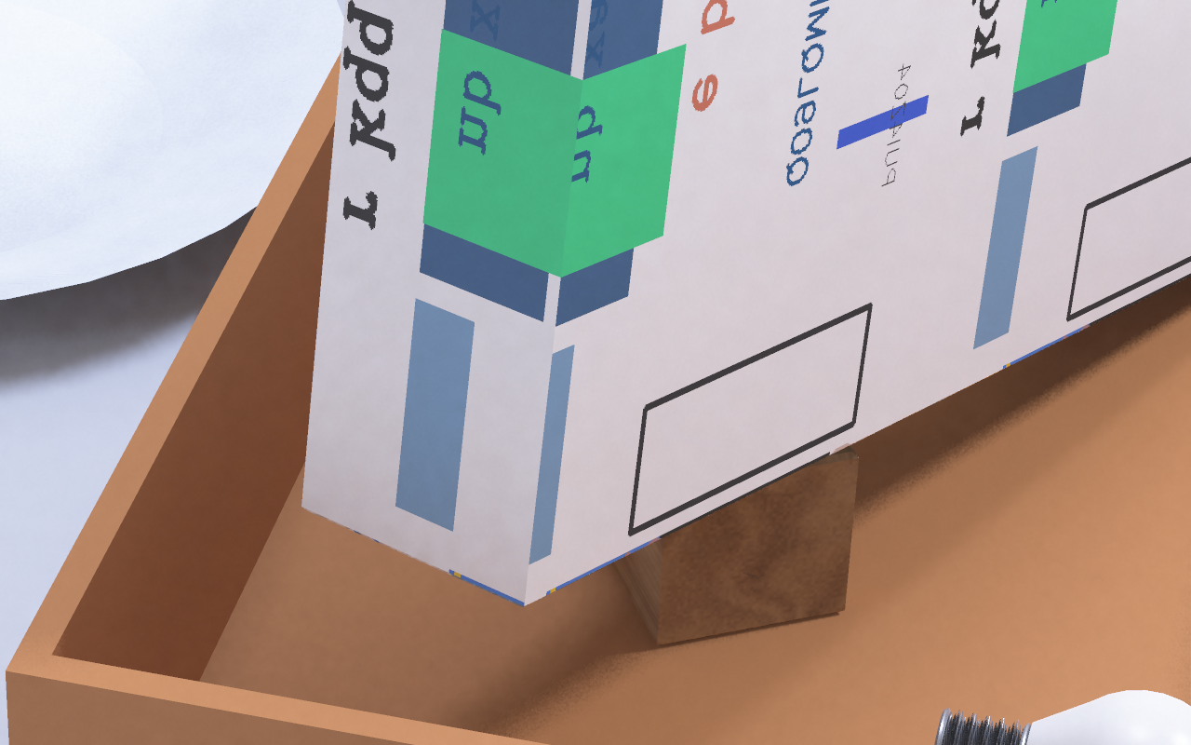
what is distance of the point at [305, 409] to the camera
0.923 m.
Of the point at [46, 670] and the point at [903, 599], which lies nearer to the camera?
The point at [46, 670].
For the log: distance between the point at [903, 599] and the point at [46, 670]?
0.213 m.
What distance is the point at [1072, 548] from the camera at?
0.916 m.
